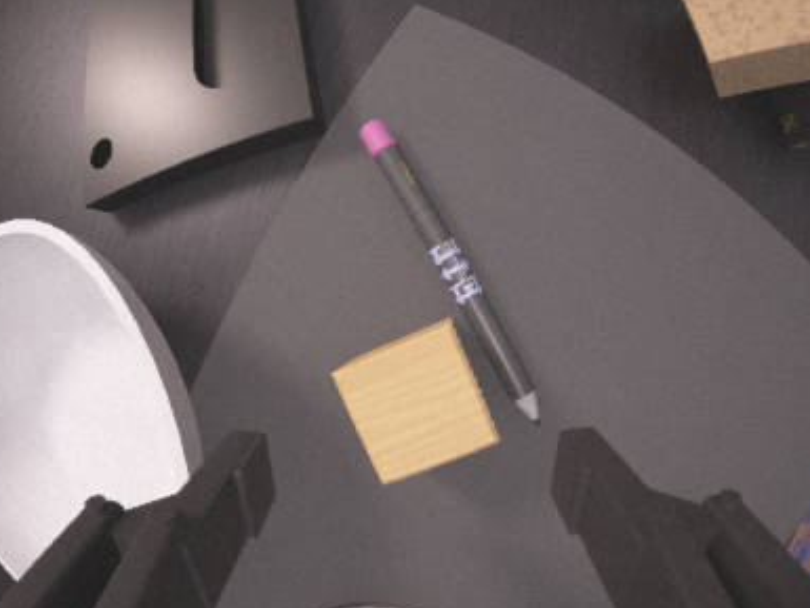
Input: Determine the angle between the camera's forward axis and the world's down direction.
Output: about 6 degrees
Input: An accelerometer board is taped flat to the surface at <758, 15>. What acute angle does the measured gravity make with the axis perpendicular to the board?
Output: about 39 degrees
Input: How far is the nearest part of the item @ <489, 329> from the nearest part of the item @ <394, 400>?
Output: about 4 mm
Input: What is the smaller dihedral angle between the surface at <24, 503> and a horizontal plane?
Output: about 51 degrees
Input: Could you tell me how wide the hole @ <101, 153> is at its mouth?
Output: about 14 mm
